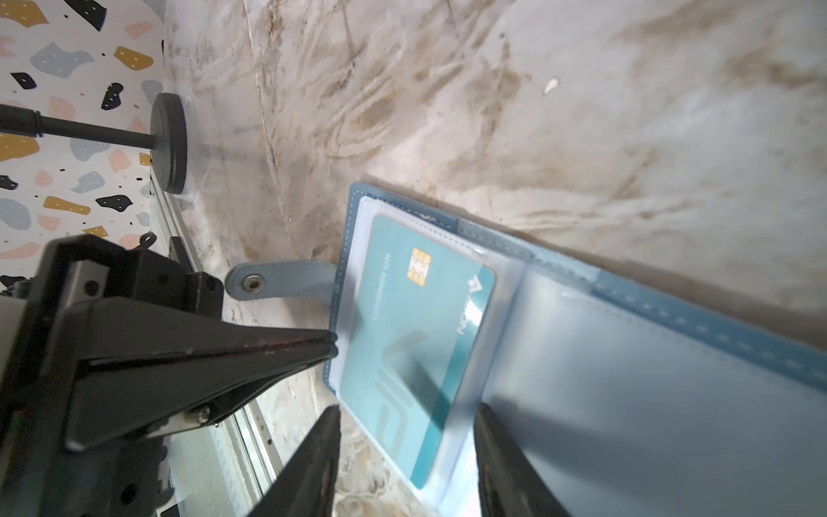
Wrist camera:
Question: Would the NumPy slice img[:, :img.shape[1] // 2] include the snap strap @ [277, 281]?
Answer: yes

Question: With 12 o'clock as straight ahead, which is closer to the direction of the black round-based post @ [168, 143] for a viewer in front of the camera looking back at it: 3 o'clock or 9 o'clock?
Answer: 3 o'clock

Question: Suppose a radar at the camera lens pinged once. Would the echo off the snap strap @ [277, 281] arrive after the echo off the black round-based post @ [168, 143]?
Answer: no

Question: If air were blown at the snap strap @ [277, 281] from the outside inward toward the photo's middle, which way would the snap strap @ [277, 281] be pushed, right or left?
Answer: right

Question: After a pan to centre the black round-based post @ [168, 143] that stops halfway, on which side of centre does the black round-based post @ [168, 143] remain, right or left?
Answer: left

